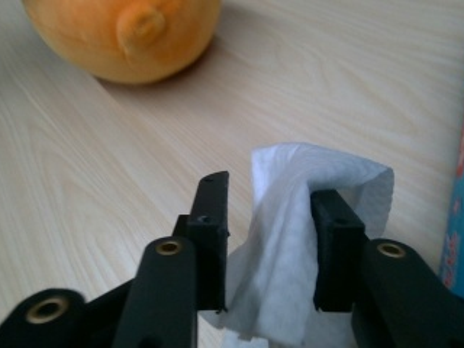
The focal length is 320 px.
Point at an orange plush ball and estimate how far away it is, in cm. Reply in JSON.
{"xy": [134, 39], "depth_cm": 18.9}
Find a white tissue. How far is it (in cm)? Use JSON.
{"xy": [271, 266], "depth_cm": 7.8}
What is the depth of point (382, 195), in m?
0.105
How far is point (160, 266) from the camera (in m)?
0.063
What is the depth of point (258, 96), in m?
0.214
